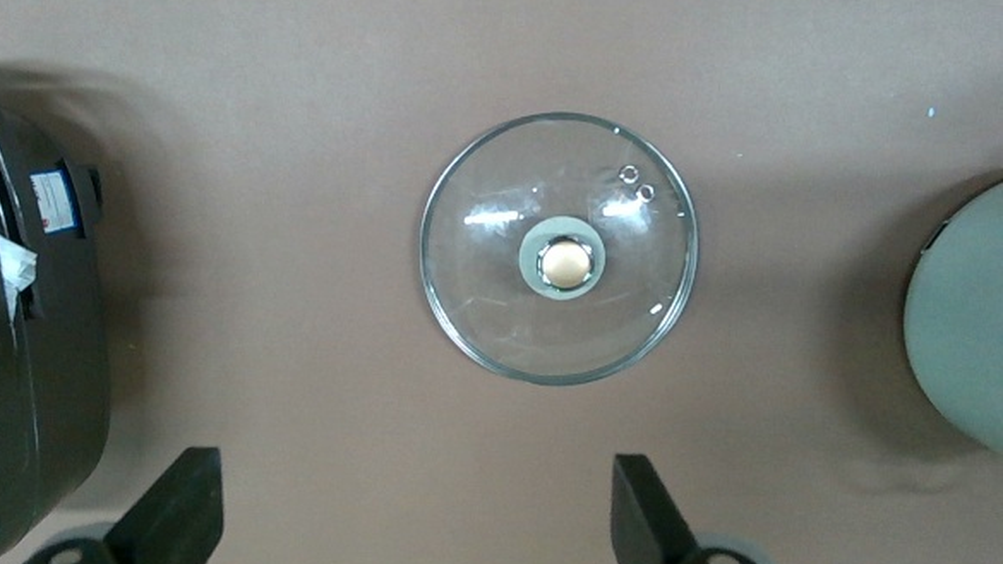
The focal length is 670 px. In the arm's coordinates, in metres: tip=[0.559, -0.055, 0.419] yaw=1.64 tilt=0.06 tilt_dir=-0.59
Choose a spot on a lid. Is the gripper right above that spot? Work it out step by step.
Lid: at (559, 232)
Going straight down, the gripper lands at: (465, 245)
Error right in the picture ≈ 0.077 m
Error up in the picture ≈ 0.015 m
Picture right, in the arm's axes = (cos(yaw), sin(yaw)) = (cos(1.64), sin(1.64)) = (-0.069, 0.998)
Picture up, in the arm's axes = (-sin(yaw), cos(yaw)) = (-0.998, -0.069)
Move = error right × picture right + error up × picture up = 0.077 × (-0.069, 0.998) + 0.015 × (-0.998, -0.069) = (-0.020, 0.076) m
New position = tip + move = (0.559, -0.055) + (-0.020, 0.076) = (0.539, 0.021) m
Length of the move = √((-0.020)² + 0.076²) = 0.079 m
Lined up (within 0.02 m)? 0.079 ≥ 0.02, so no
